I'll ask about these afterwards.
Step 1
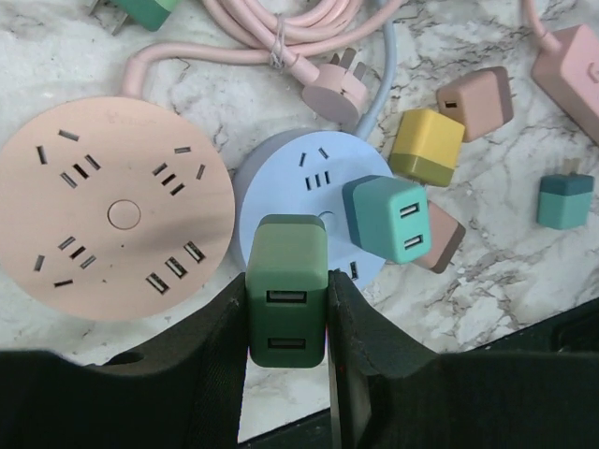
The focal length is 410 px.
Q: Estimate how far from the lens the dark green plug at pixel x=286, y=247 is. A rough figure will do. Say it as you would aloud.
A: thirteen centimetres
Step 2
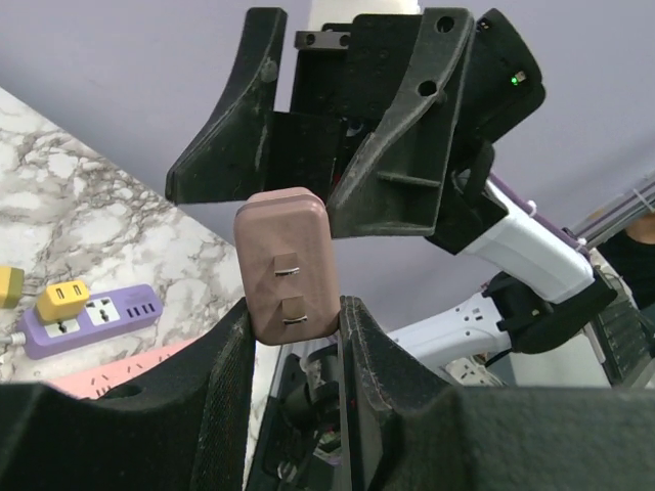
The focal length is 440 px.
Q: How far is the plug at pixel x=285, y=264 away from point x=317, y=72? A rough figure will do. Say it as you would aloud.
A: sixteen centimetres
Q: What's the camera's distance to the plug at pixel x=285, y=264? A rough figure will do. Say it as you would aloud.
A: twelve centimetres
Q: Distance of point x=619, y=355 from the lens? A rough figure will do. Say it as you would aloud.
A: sixty-seven centimetres
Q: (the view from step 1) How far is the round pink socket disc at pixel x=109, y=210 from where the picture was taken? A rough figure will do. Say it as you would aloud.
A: nineteen centimetres
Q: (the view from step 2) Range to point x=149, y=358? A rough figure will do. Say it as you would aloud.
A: fifty-three centimetres
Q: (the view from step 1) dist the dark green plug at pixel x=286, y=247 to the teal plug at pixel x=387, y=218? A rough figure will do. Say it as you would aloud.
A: nine centimetres
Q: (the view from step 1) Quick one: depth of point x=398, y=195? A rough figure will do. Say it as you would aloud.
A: twenty centimetres
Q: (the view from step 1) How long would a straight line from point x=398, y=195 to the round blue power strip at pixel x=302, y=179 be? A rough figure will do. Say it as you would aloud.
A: six centimetres
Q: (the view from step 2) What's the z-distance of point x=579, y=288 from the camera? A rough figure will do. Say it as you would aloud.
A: forty-six centimetres
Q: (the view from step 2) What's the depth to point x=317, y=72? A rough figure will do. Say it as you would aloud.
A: twenty-four centimetres
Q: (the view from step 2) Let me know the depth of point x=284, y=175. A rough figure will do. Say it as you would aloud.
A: twenty-four centimetres
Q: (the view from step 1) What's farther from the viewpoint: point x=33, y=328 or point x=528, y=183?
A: point x=528, y=183
